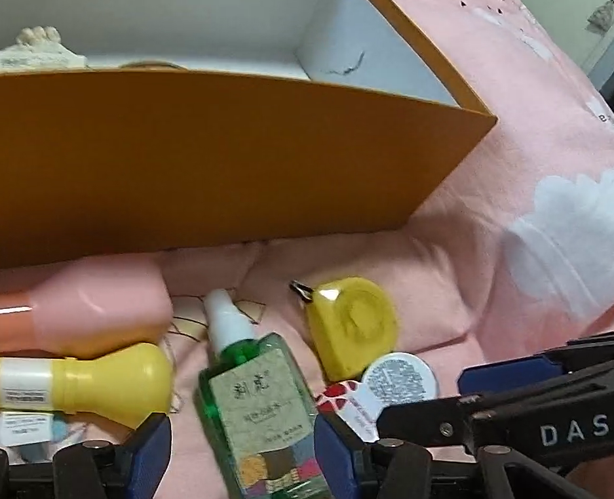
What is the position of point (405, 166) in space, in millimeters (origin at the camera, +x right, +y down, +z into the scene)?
(59, -50, 285)

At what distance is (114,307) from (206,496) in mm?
90

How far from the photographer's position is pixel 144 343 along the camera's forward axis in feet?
0.649

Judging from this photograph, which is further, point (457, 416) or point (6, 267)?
point (6, 267)

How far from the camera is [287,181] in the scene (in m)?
0.251

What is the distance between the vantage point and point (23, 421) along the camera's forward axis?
6.43 inches

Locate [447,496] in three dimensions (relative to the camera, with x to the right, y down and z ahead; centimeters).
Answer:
(3.1, 5.1, 9.1)

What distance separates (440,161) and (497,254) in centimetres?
6.9

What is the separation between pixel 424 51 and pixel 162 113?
21.7cm

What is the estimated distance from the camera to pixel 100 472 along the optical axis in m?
0.089

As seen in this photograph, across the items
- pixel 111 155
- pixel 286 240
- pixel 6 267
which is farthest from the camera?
pixel 286 240

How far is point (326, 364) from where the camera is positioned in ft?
0.851

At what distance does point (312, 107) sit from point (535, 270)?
0.593 ft

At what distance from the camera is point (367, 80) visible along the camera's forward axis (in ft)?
1.210

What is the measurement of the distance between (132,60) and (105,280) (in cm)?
21.4

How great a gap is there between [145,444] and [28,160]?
4.76 inches

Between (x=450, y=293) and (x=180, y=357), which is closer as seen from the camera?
(x=180, y=357)

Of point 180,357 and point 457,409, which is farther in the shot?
point 180,357

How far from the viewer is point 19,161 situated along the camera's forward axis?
0.162 m

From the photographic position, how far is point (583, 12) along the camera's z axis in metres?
1.890

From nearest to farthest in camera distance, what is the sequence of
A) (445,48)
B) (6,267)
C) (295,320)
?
(6,267)
(295,320)
(445,48)

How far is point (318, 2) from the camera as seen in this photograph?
0.400 meters

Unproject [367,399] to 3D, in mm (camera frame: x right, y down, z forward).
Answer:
(31, 72, 230)
